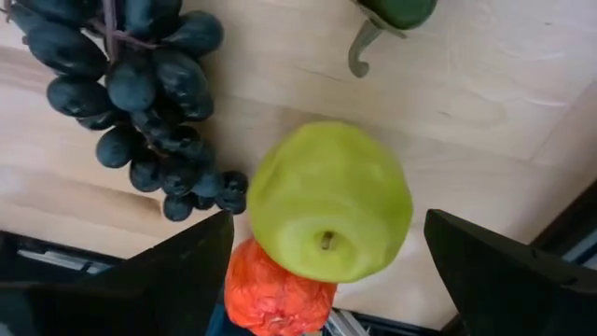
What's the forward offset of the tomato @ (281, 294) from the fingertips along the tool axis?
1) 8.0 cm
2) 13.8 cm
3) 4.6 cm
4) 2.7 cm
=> 3
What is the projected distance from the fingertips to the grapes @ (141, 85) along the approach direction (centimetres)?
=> 2.0 cm
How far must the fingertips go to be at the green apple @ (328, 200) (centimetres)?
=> 0.9 cm
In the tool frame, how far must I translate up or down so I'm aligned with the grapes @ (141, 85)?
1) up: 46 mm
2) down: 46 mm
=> 1
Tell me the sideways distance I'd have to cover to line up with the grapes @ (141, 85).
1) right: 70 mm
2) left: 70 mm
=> 2
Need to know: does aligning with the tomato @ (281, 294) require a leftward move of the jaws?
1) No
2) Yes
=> 2
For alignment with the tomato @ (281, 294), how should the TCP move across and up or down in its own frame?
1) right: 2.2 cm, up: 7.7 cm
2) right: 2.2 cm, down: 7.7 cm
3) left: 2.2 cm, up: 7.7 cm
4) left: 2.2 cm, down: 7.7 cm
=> 4
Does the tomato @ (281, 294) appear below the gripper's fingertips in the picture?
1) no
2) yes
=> 2
